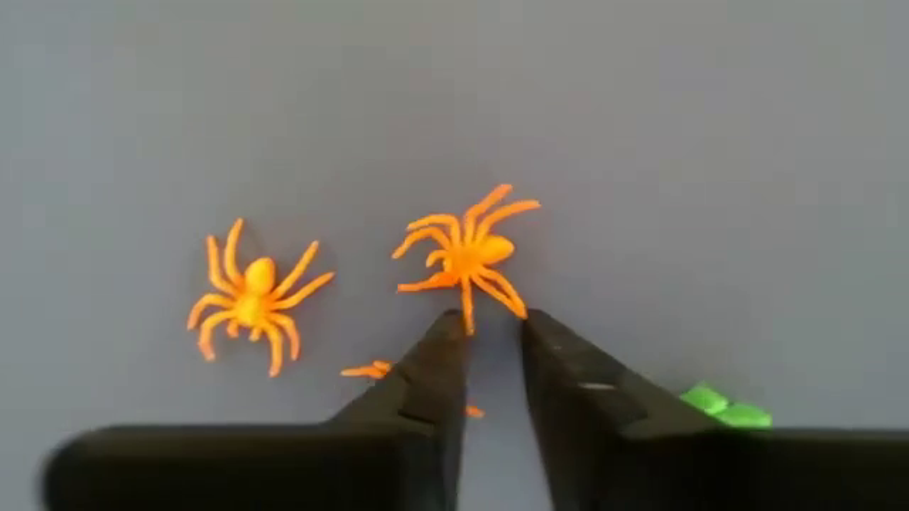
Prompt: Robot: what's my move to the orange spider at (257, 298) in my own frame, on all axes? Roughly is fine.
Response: Left by 2 inches, up by 0 inches and forward by 0 inches.

